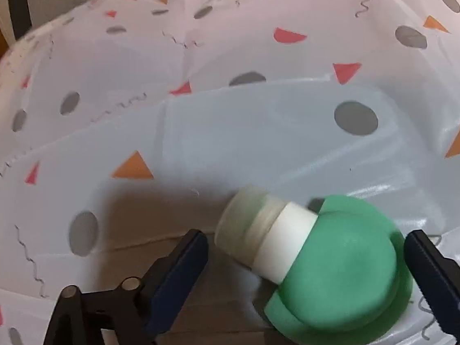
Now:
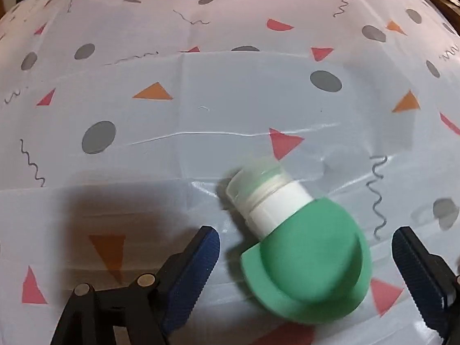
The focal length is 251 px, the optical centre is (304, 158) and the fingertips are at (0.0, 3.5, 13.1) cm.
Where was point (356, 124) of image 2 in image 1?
[404, 185]
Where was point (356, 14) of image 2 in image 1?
[384, 11]
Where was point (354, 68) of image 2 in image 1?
[392, 92]
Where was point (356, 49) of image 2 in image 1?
[391, 62]
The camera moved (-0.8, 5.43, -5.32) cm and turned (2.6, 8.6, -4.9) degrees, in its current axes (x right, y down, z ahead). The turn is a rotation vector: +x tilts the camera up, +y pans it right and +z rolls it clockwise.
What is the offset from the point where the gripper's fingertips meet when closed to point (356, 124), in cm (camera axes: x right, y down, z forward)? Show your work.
In image 1: (404, 185)
Lens distortion: small
Corrected for the turn = (404, 185) rotated by (-2.6, -8.6, 4.9) degrees = (360, 202)
Shift in y = 202 - 124 = 78 px
Pixels from centre = 202 - 158 = 44 px
Depth = (focal length × move down - pixels from centre × move ahead) / shift = (251 × 5.43 - 44 × (-5.32)) / 78 = (1362.93 - (-234.08)) / 78 = 1597.01 / 78 = 20.5 cm
Right of the camera = (x - centre x) × depth / focal length = (356 - 304) × 20.5 / 251 = 4.2 cm
Down from the camera = (y - centre y) × depth / focal length = (124 - 158) × 20.5 / 251 = -2.8 cm
From the fingertips = (right, down, depth) - fingertips = (4.2, -2.8, 20.5) - (0.0, 3.5, 13.1) = (4.2, -6.3, 7.4) cm
Would closing now pinch that exact spot? no
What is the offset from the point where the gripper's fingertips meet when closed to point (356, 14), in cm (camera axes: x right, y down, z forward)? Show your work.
In image 1: (384, 11)
Lens distortion: too large to triangulate
Depth by eye ≈ 27.3 cm
Right of the camera ≈ 6.5 cm
Down from the camera ≈ -18.1 cm
From the fingertips = (right, down, depth) - fingertips = (6.5, -18.1, 27.3) - (0.0, 3.5, 13.1) = (6.5, -21.6, 14.2) cm
Would closing now pinch that exact spot? no
